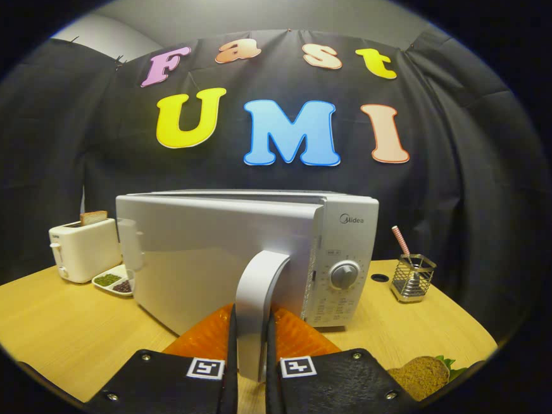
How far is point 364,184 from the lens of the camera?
0.73 m

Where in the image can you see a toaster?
(83, 249)

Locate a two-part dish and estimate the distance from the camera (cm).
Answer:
[114,282], 36.6 cm

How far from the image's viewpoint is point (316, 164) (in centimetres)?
74.1

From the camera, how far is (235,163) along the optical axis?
0.75 m

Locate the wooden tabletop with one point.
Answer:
[57, 328]

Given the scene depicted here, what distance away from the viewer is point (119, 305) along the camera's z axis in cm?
28.6

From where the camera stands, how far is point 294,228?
12.8 cm

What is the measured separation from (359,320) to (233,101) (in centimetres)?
91.8

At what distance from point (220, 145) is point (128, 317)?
2.334 ft

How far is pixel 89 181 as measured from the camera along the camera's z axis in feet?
2.36

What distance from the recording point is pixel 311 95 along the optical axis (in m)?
0.73

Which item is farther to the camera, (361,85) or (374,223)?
(361,85)

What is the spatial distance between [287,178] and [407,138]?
1.862ft

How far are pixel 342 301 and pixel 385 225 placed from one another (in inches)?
22.35

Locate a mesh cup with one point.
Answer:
(411,278)

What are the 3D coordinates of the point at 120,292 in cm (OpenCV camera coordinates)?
(-34.5, 21.5, 33.0)

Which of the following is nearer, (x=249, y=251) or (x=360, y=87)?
(x=249, y=251)

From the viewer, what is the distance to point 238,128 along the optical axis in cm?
74.6

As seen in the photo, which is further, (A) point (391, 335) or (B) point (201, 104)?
(B) point (201, 104)

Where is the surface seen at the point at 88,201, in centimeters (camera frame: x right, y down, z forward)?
(-93.2, -5.8, 72.5)
